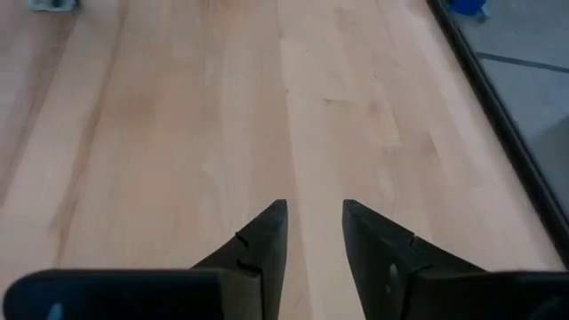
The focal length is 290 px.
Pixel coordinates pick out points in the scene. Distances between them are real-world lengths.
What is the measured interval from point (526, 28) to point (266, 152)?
339.6cm

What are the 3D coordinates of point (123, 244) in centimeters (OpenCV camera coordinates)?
(-12.7, 6.4, 22.4)

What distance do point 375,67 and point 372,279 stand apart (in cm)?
38.3

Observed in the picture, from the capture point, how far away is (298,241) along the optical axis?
0.26 m

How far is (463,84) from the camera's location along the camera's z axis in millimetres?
441

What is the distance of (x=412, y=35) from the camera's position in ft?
1.55

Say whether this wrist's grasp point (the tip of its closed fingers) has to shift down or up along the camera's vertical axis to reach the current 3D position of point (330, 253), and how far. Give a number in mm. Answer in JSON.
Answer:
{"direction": "down", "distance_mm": 64}

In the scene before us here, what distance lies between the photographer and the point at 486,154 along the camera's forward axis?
0.38 metres

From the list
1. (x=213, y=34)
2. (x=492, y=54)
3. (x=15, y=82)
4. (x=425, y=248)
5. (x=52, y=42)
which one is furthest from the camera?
(x=492, y=54)

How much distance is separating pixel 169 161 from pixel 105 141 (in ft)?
0.19

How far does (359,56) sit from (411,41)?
119mm

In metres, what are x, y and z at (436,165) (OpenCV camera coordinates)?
(0.182, 0.004, 0.345)

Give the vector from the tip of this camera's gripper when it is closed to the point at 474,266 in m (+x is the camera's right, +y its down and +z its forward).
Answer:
(0.030, 0.004, -0.048)

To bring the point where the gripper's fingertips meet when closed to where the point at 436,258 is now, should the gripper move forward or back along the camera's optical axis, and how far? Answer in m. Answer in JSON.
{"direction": "back", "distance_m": 0.046}

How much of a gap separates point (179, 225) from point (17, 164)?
14.0 centimetres

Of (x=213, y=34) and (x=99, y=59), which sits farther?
(x=213, y=34)

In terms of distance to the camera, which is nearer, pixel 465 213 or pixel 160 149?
pixel 160 149

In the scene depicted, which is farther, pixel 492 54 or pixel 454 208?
pixel 492 54

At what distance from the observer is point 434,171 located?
1.115 ft

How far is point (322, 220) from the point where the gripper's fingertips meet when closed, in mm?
172

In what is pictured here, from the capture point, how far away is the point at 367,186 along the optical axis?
1.005 feet

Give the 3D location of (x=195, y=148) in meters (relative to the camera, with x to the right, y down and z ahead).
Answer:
(-0.087, -0.014, 0.279)

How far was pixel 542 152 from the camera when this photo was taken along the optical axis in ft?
6.01

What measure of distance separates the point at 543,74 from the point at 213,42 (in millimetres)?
2956

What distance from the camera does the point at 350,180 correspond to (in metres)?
0.30

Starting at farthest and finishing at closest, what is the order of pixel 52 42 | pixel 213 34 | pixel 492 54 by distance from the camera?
pixel 492 54, pixel 213 34, pixel 52 42

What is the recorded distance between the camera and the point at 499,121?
1.314 feet
